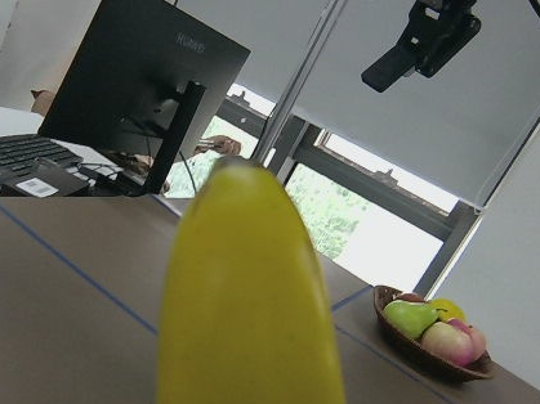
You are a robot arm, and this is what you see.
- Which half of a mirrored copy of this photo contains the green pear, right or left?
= left
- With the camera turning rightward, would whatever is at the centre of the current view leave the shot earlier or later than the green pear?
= earlier
